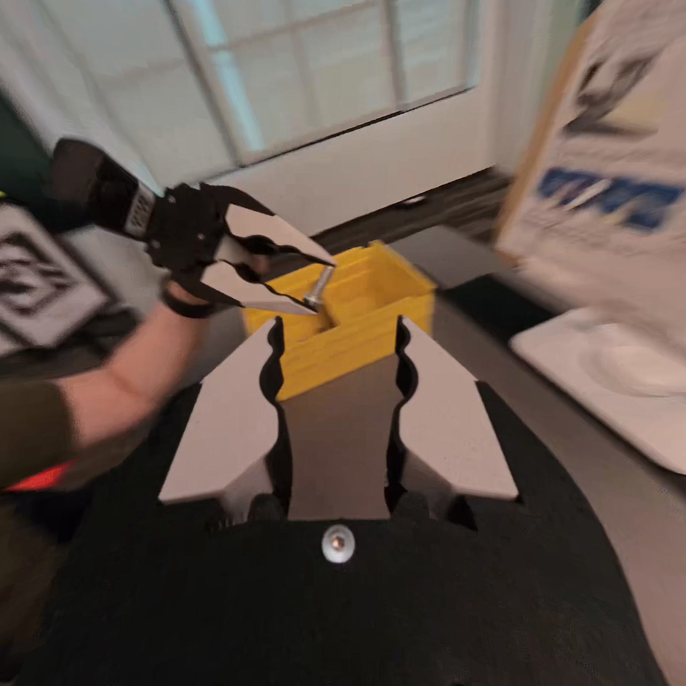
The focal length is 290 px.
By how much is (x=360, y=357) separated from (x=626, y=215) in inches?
12.78

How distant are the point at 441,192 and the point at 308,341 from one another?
10.628ft

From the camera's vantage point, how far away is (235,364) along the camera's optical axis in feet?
0.328

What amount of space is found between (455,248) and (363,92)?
2579mm

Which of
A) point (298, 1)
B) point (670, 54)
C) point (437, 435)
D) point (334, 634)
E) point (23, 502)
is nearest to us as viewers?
point (334, 634)

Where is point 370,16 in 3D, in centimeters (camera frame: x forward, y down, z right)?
(217.1, -246.4, 20.9)

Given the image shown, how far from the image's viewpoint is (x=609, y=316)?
0.252 meters

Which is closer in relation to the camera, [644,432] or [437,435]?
[437,435]

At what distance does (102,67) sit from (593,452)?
3.113 meters

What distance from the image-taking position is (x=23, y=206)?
2.139 ft

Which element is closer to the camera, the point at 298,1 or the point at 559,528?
the point at 559,528

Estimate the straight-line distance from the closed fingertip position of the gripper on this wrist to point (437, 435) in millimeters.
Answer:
91

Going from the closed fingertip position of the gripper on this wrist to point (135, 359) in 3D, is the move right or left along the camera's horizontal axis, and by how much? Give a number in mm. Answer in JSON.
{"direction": "left", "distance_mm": 276}

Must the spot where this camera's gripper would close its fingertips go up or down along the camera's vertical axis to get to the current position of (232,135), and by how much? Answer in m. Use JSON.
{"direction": "up", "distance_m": 1.643}

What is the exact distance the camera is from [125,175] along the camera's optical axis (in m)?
0.195

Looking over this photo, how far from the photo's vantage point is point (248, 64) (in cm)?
210.6

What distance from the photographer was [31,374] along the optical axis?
7.383ft

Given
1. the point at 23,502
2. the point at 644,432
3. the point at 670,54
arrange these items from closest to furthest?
the point at 670,54 → the point at 644,432 → the point at 23,502

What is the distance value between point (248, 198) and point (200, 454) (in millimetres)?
234

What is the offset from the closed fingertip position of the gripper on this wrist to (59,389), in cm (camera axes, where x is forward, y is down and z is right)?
(20.6, 7.2, -35.3)

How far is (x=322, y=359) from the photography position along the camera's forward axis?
0.423 m

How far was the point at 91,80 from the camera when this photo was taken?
1911 mm

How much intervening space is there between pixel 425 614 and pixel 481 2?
3.698 meters

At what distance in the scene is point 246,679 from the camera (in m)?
0.037

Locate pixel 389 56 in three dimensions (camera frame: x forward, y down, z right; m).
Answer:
(2.337, -2.323, 0.376)

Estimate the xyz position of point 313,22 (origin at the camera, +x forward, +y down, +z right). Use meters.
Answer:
(2.092, -2.331, -0.217)
